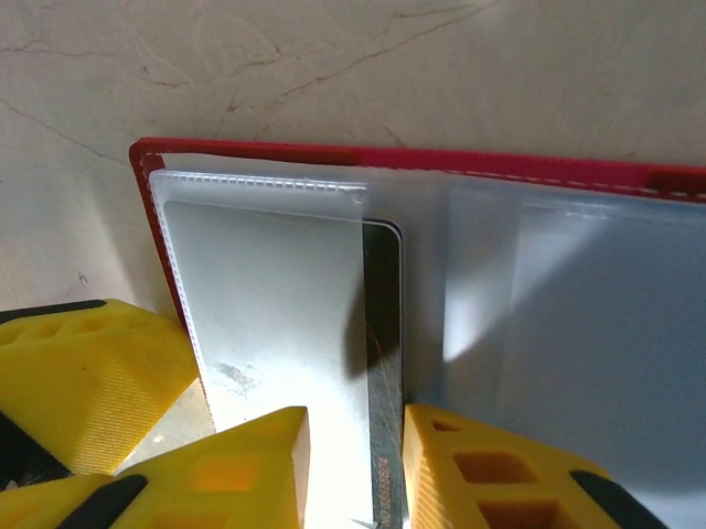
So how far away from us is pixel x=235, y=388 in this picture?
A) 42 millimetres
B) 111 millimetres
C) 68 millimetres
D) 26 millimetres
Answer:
B)
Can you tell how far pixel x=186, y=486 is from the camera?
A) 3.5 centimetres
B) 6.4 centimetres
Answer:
B)
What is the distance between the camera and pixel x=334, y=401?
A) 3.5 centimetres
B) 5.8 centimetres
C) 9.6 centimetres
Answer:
C)
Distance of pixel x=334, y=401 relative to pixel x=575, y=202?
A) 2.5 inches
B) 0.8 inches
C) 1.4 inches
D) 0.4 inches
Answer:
A)
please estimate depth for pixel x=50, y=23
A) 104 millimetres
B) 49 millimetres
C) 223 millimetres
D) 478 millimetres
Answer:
A)
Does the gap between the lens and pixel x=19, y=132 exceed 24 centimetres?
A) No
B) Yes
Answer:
A)
